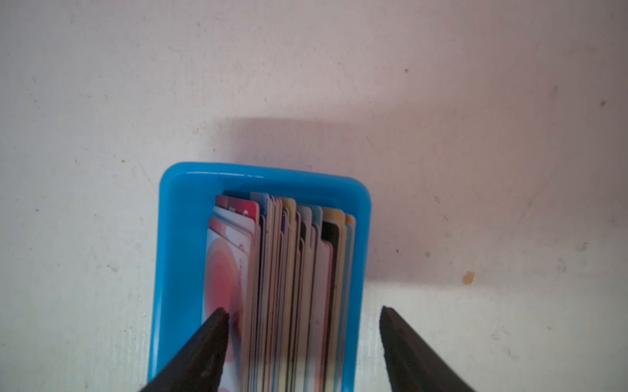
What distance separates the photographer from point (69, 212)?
0.483 ft

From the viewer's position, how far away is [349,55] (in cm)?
13.2

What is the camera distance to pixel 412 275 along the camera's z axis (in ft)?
0.431

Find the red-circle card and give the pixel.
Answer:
(221,271)

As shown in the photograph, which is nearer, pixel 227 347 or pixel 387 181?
pixel 227 347

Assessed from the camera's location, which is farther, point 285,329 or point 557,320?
point 557,320

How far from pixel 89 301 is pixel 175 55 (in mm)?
163

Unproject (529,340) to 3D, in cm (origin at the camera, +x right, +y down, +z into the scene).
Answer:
(13.2, 7.8, 12.7)

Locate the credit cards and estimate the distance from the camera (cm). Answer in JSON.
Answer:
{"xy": [288, 271], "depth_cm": 8.7}

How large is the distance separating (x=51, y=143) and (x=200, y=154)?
0.105 metres

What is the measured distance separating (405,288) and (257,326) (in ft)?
0.302

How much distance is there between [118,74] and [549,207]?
272mm

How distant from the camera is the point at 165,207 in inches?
3.86

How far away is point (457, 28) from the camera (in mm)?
127

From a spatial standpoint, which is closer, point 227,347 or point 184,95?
point 227,347

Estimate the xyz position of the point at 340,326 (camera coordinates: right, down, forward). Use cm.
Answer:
(1.7, 5.2, 9.3)

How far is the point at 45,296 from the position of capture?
15.0cm

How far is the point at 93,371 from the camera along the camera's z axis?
148 millimetres

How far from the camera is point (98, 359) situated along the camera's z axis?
0.485 feet
